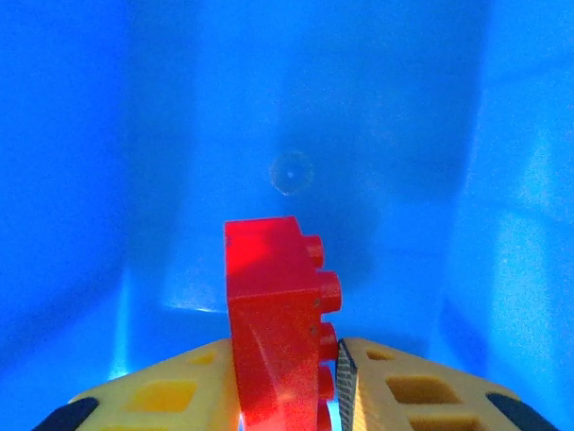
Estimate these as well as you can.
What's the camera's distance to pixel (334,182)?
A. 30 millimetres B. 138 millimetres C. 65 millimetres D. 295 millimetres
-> B
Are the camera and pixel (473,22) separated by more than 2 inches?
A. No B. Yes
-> B
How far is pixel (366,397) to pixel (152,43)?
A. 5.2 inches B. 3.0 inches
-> A
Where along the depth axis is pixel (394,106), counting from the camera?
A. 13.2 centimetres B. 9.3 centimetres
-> A
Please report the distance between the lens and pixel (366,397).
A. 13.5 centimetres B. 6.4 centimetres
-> B
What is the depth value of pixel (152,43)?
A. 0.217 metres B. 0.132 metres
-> B
